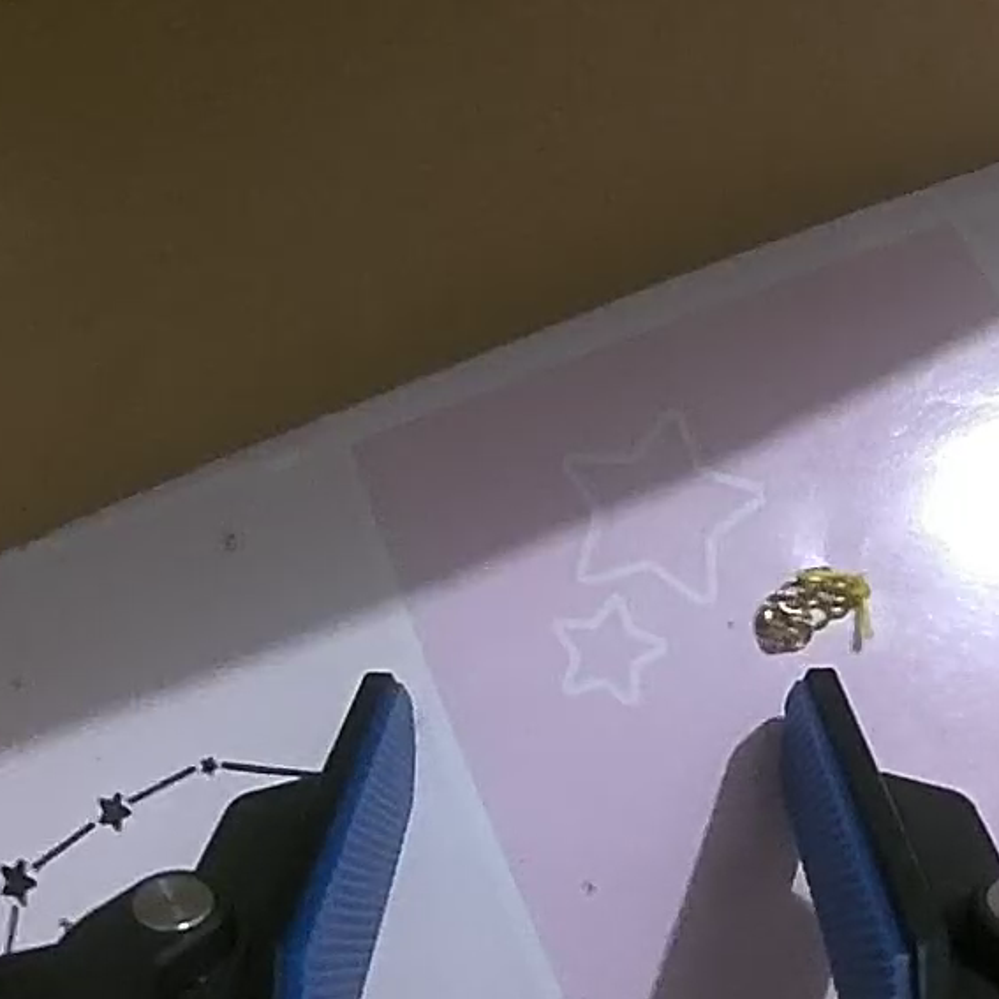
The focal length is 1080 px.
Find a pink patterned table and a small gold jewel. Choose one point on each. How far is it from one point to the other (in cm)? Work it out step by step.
Pink patterned table: pixel (966, 356), depth: about 15.0 cm
Small gold jewel: pixel (816, 612), depth: about 13.4 cm
Gap in the image plane: about 4.2 cm
Depth gap = 15.0 - 13.4 = 1.6 cm
Distance = sqrt(gap in the image plane^2 + depth gap^2) = sqrt(4.2^2 + 1.6^2) = 4.5 cm
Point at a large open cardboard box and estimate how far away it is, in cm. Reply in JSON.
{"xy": [314, 22], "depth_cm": 8.3}
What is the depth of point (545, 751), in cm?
12.6
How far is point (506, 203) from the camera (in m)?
0.119
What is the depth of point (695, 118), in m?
0.120
